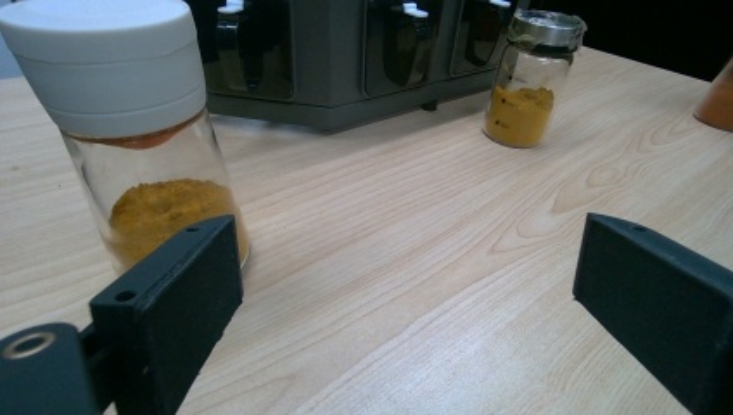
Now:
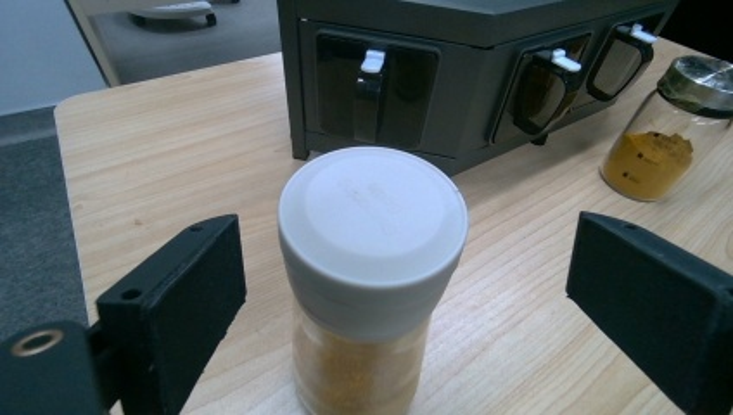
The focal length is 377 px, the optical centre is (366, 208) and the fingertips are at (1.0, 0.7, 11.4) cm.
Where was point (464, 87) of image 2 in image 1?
[318, 26]
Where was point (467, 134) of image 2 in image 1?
[336, 81]
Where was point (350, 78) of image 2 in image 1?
[209, 30]
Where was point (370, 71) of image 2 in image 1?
[228, 12]
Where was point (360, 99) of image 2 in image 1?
[225, 50]
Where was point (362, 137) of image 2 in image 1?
[232, 85]
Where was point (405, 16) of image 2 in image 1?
out of view
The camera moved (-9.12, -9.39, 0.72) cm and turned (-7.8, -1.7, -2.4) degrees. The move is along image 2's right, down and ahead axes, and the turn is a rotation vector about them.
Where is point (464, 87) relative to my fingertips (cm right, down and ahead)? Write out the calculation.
Match in image 1: (318, 26)
Lens distortion: small
Corrected for the turn = (318, 26) rotated by (7.8, 1.7, 2.4) degrees = (335, -43)
Parallax in y = -43 − 87 = -130 px
Pixels from centre = -43 − 208 = -251 px
Depth = (focal length × move down − pixels from centre × move ahead) ÷ parallax = (377 × (-9.39) − (-251) × 0.72) ÷ (-130) = (-3540.03 − (-180.72)) ÷ (-130) = -3359.31 ÷ (-130) = 25.8 cm
Right of the camera = (x − centre x) × depth ÷ focal length = (464 − 366) × 25.8 ÷ 377 = 6.7 cm
Down from the camera = (y − centre y) × depth ÷ focal length = (87 − 208) × 25.8 ÷ 377 = -8.3 cm
From the fingertips = (right, down, depth) − fingertips = (6.7, -8.3, 25.8) − (1.0, 0.7, 11.4) = (5.7, -9.0, 14.4) cm
Between the fingers? no
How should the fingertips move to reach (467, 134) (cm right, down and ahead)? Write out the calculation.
Match in image 1: (336, 81)
Lens distortion: small
Corrected for the turn = (336, 81) rotated by (7.8, 1.7, 2.4) degrees = (353, 20)
Parallax in x = 353 − 467 = -114 px
Pixels from centre = 353 − 366 = -13 px
Depth = (focal length × move right − pixels from centre × move ahead) ÷ parallax = (377 × (-9.12) − (-13) × 0.72) ÷ (-114) = (-3438.24 − (-9.36)) ÷ (-114) = -3428.88 ÷ (-114) = 30.1 cm
Right of the camera = (x − centre x) × depth ÷ focal length = (467 − 366) × 30.1 ÷ 377 = 8.1 cm
Down from the camera = (y − centre y) × depth ÷ focal length = (134 − 208) × 30.1 ÷ 377 = -5.9 cm
From the fingertips = (right, down, depth) − fingertips = (8.1, -5.9, 30.1) − (1.0, 0.7, 11.4) = (7.1, -6.6, 18.7) cm
Between the fingers? no
